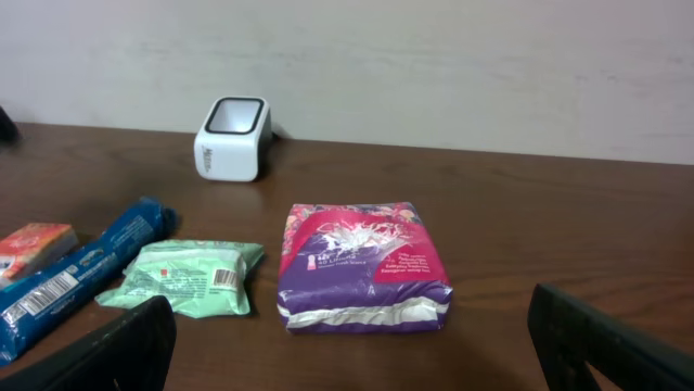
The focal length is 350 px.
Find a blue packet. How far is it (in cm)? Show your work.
Position in the image: (39, 300)
Opposite edges: (63, 257), (93, 296)
Size in the image = √((93 - 63)² + (296 - 257)²) = 49 px
Real size ≈ 4.2 cm
Depth = focal length × real size / size in the image = 350 × 4.2 / 49 = 30.0 cm
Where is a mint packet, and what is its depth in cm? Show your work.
Position in the image: (189, 270)
Opposite edges: (178, 312), (180, 240)
Size in the image = √((180 - 178)² + (312 - 240)²) = 72 px
Real size ≈ 6.6 cm
Depth = focal length × real size / size in the image = 350 × 6.6 / 72 = 32.1 cm
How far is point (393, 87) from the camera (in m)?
0.576
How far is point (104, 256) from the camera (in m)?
0.319
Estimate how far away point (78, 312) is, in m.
0.300
